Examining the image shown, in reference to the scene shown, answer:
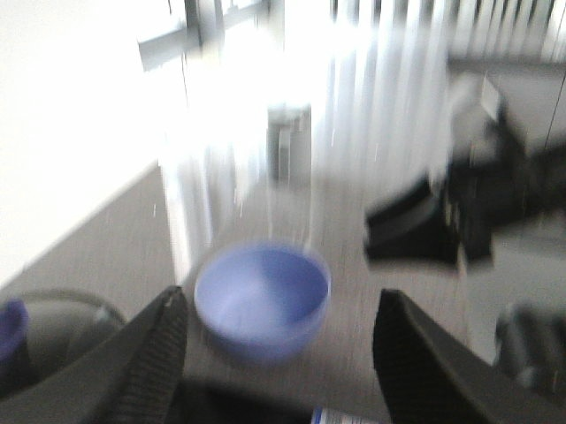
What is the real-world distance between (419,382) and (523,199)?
0.895 feet

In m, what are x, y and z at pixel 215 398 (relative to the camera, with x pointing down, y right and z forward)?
(0.195, -0.065, 0.418)

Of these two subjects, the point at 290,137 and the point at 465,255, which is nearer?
the point at 465,255

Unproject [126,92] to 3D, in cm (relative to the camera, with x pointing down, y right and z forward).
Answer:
(-17.3, -26.5, 74.2)

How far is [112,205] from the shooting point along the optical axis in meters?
0.736

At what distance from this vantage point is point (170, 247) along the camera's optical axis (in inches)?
24.99

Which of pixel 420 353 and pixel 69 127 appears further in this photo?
pixel 69 127

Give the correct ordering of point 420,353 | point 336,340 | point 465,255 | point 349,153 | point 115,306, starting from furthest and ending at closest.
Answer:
point 349,153, point 115,306, point 336,340, point 465,255, point 420,353

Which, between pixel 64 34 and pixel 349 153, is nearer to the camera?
pixel 64 34

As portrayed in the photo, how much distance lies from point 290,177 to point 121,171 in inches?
11.56

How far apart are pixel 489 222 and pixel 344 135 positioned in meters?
0.662

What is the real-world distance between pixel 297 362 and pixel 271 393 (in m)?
0.045

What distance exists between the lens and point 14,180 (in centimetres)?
55.3

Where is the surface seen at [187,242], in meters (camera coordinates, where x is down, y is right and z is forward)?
(0.072, -0.143, 0.645)

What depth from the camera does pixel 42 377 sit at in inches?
10.83

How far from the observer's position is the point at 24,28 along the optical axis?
1.763 feet

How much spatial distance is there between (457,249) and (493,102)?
0.162 metres

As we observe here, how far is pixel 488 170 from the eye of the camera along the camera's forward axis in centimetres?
36.5

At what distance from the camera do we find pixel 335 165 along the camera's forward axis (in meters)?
0.855

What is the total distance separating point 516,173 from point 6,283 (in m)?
0.595

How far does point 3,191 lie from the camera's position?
1.777 feet

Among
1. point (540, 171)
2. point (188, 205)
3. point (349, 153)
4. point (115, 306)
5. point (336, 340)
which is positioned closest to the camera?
point (540, 171)

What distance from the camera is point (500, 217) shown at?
1.074ft
